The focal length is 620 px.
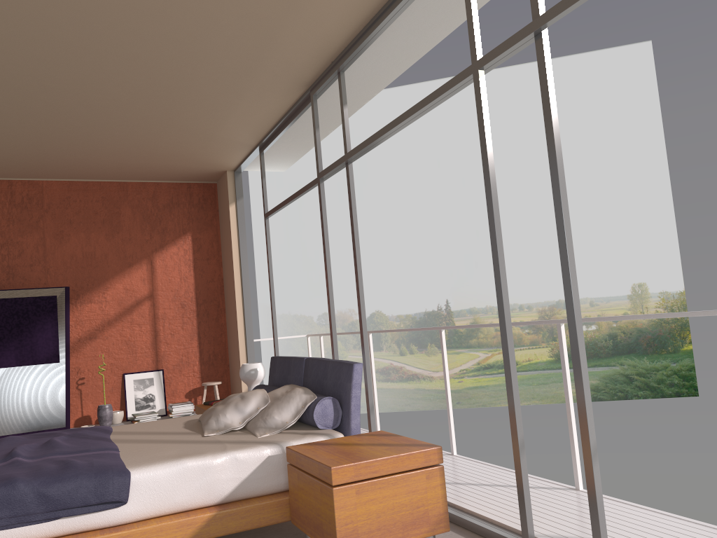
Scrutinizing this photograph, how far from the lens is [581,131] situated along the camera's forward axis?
22.8 m

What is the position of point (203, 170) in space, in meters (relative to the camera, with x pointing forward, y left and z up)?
(7.48, 1.87, 1.19)

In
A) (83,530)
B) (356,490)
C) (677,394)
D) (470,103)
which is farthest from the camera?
(470,103)

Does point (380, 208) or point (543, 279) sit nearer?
point (543, 279)

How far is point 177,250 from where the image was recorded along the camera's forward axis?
778 cm

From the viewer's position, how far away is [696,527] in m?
2.93

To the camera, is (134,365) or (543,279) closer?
(134,365)

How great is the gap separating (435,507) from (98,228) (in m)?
5.96

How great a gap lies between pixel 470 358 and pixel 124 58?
20387 mm

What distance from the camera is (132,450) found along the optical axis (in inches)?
138

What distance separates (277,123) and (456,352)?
18.6 m

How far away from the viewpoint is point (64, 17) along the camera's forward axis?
148 inches

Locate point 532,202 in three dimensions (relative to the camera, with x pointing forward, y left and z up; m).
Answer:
(23.08, -6.47, 2.49)

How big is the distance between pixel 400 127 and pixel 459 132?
68.2 ft

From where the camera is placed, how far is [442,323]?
23644 millimetres

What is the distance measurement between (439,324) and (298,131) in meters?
18.1

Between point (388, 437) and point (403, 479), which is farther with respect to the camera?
point (388, 437)

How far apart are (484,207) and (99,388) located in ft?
60.4

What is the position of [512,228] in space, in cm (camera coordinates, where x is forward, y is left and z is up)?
(2320, -577, 153)

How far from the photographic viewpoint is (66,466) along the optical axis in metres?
3.00

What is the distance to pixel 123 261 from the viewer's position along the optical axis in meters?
7.50

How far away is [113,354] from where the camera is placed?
733 cm

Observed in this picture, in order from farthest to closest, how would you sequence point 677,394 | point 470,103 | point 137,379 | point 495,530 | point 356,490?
point 470,103 > point 677,394 > point 137,379 > point 495,530 > point 356,490
